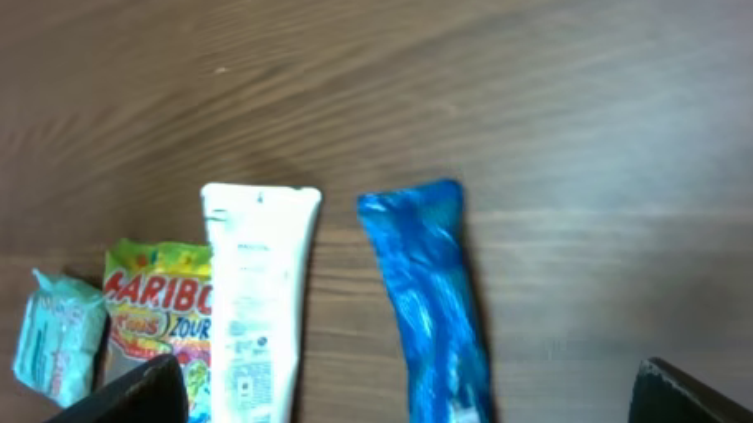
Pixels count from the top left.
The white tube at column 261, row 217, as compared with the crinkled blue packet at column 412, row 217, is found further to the left in the image.
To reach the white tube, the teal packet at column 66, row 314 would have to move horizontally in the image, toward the right.
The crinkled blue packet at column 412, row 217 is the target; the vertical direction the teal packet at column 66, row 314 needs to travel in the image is up.
